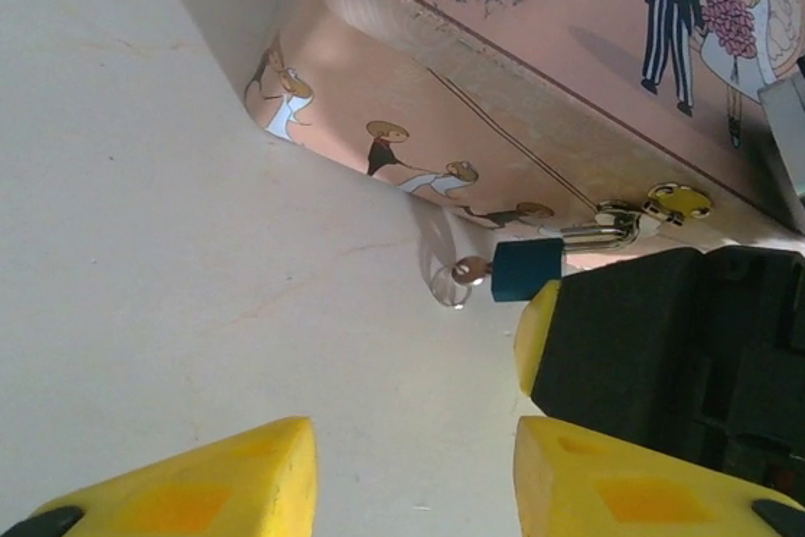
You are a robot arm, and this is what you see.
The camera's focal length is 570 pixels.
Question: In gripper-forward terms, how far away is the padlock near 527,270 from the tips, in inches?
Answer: Still 3.8in.

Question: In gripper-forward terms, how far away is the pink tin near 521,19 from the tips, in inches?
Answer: Still 3.1in.

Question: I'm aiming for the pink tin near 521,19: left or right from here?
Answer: Should be right.

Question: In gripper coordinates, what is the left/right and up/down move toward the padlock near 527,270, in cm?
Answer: You'd move 3.8cm right and 2.1cm down.

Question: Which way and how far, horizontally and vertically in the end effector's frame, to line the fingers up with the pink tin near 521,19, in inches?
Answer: Move 1.0in right and 2.3in up.

